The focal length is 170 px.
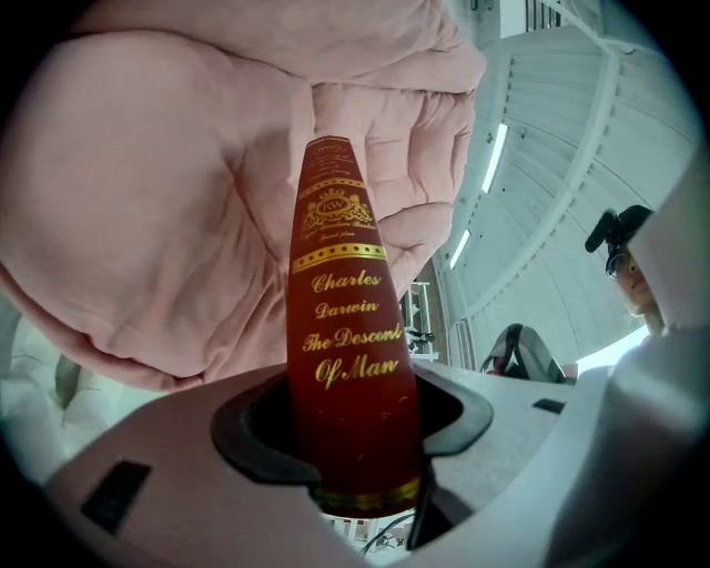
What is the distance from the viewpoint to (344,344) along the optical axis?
79 mm

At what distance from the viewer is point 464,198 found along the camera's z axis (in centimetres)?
366.5

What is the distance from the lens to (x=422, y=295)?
4.462 metres

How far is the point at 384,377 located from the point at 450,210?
72.5 cm

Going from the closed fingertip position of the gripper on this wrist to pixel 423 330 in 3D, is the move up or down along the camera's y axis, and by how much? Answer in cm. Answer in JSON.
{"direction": "down", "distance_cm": 121.6}

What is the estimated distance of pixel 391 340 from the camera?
0.270 feet

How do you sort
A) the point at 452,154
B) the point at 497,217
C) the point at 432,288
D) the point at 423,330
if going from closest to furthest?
the point at 452,154 → the point at 497,217 → the point at 423,330 → the point at 432,288

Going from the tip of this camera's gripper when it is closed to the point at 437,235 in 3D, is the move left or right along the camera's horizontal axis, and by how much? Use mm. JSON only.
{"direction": "right", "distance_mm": 289}

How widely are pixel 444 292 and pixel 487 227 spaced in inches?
89.22

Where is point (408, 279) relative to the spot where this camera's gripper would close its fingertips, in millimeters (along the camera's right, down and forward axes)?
(145, -59, 350)

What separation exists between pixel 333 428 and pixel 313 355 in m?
0.038

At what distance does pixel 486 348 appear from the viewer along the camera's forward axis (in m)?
2.785

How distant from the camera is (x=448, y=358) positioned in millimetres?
3807

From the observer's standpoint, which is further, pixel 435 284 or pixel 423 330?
pixel 435 284

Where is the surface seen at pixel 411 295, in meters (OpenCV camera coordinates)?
(1.558, 0.406, 4.468)

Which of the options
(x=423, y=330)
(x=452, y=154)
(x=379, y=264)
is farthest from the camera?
(x=423, y=330)

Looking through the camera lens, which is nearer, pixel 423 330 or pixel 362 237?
pixel 362 237

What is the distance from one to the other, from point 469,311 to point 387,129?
13.683 ft

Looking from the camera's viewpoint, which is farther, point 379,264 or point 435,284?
point 435,284

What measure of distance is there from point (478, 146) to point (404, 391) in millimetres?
4936

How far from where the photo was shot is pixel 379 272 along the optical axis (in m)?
0.098

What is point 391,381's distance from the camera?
73 millimetres

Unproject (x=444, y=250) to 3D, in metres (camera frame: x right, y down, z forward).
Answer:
(2.711, -0.931, 4.662)

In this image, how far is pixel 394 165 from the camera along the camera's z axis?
393 mm

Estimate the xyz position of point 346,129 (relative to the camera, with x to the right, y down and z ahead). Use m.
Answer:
(-0.015, -0.294, 0.259)

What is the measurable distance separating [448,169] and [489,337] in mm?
3692

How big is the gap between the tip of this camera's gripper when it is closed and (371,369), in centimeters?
3.8
